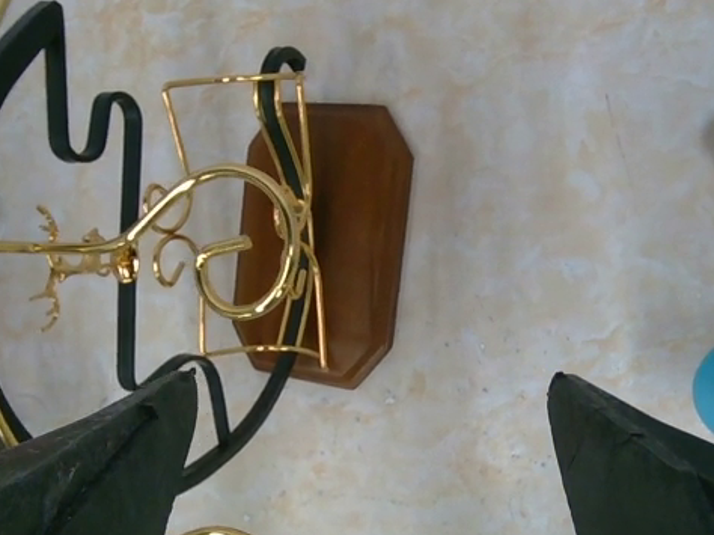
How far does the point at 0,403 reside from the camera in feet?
0.72

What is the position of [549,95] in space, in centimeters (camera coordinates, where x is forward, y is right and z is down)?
(40.9, 13.4, -11.9)

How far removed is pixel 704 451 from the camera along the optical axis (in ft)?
0.29

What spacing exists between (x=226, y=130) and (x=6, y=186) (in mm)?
256

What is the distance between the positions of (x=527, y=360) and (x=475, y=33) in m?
0.24

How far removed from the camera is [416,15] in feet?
1.46

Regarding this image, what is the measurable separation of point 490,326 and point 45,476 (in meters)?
0.37

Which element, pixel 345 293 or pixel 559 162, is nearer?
pixel 559 162

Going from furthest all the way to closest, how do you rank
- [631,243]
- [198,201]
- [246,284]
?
[198,201]
[246,284]
[631,243]

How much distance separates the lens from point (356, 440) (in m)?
0.46

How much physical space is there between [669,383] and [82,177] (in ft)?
1.72

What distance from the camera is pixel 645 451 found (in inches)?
3.58

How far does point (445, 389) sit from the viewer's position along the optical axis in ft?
1.43

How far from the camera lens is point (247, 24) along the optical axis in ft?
1.64

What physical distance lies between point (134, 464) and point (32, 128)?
57.3cm

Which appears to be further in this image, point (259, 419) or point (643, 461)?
point (259, 419)

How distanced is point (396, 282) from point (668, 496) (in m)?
0.36

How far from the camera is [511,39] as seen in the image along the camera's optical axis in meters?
0.42

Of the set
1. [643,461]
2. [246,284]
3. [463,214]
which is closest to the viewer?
[643,461]

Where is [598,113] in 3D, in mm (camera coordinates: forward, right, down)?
(396, 164, -104)

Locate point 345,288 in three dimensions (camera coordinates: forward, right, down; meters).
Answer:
(0.446, -0.008, 0.016)

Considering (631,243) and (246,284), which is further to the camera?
(246,284)

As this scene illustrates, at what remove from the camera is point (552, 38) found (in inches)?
16.08
